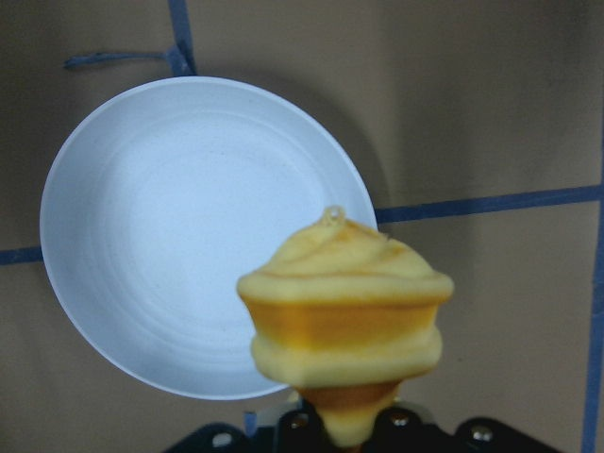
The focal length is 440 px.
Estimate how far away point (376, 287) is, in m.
0.107
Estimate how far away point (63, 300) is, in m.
0.268
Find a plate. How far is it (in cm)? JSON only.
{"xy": [183, 181], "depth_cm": 27.4}
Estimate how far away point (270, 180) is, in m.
0.272
